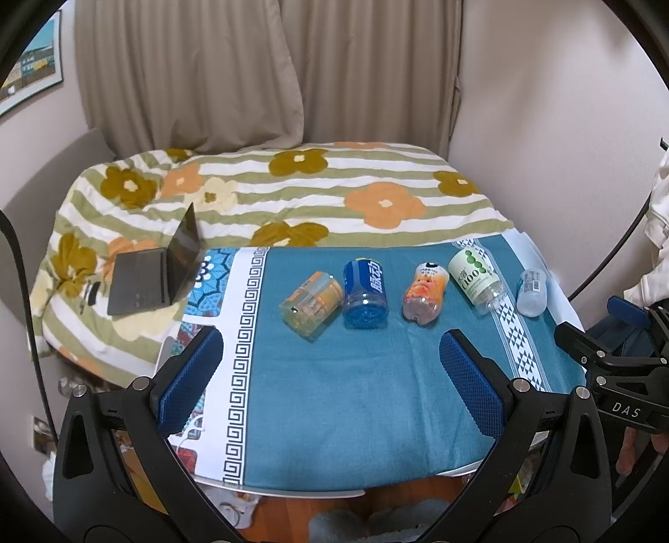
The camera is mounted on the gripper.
Using a camera frame where z increases straight out from the lens, is the z value of the orange cup near (423,293) larger than that of the half-open laptop?
No
Knock the orange cup near (423,293) into the half-open laptop: which way does the half-open laptop go on camera, left or right?
Left
Right or left: which direction should I push the half-open laptop to widen its gap from the photo's centre line?
Left
If a tape measure were stretched from the white-green cup near (474,281) to the blue cup near (365,293), which way would it unroll in the image, left or right?
Left
In a depth visualization where nearer surfaces are drawn brighter, which would appear brighter, the yellow-orange cup near (311,303) or the half-open laptop?
The yellow-orange cup
To set a cup down as far from the white-green cup near (474,281) as possible, which side of the image should it go on, right or left?
Left
